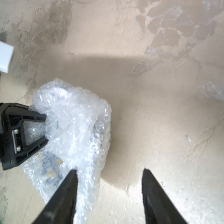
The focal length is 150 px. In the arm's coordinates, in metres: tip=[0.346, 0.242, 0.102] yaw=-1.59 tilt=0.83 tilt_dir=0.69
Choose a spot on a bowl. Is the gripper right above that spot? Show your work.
Bowl: pixel (50, 171)
Going straight down, the gripper lands at: (157, 154)
Error right in the image ≈ -0.114 m
Error up in the image ≈ -0.025 m
Image right, in the arm's axes = (cos(yaw), sin(yaw)) = (cos(-1.59), sin(-1.59)) = (-0.019, -1.000)
Image up, in the arm's axes = (-sin(yaw), cos(yaw)) = (1.000, -0.019)
Move = error right × image right + error up × image up = -0.114 × (-0.019, -1.000) + (-0.025) × (1.000, -0.019) = (-0.023, 0.114) m
New position = tip + move = (0.346, 0.242) + (-0.023, 0.114) = (0.323, 0.356) m
Length of the move = √((-0.023)² + 0.114²) = 0.116 m
Lined up (within 0.02 m)? 0.116 ≥ 0.02, so no
